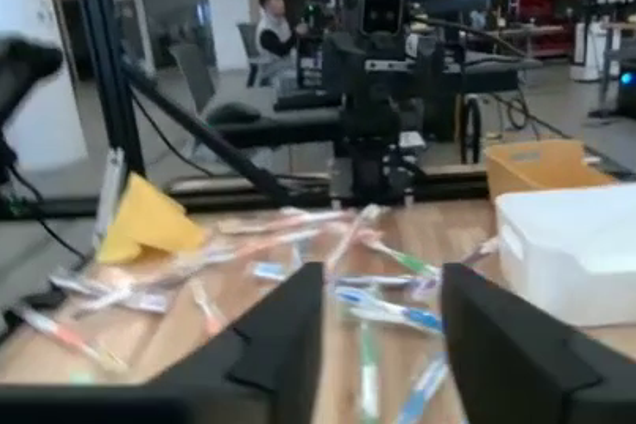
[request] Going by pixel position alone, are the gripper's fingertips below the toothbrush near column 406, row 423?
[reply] No.
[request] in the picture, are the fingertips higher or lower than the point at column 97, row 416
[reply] In the picture, the fingertips appear higher than the point at column 97, row 416.
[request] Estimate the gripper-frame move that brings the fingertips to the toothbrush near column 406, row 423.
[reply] Go 0.038 metres to the right, 0.217 metres down and 0.181 metres forward.
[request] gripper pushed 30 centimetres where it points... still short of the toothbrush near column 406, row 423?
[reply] no
